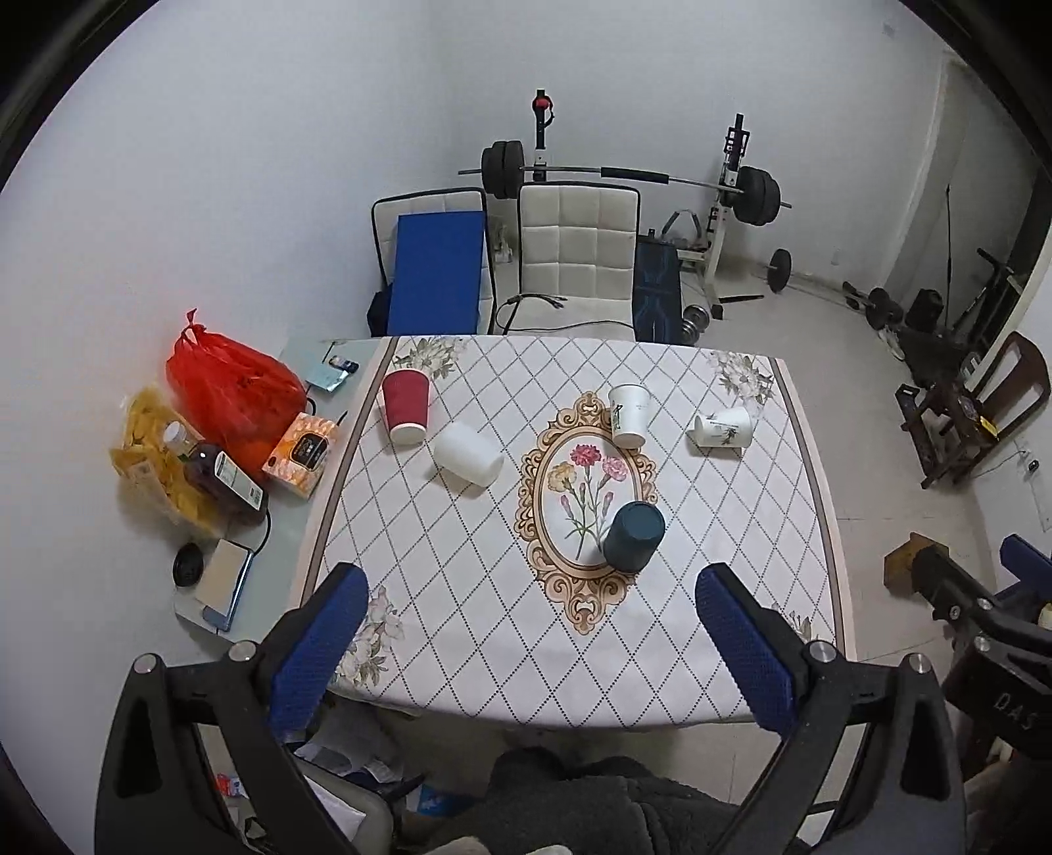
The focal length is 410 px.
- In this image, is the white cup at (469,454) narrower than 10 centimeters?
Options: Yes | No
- Yes
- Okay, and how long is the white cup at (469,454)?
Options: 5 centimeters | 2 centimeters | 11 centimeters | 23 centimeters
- 11 centimeters
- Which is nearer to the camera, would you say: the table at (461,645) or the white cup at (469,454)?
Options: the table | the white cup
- the table
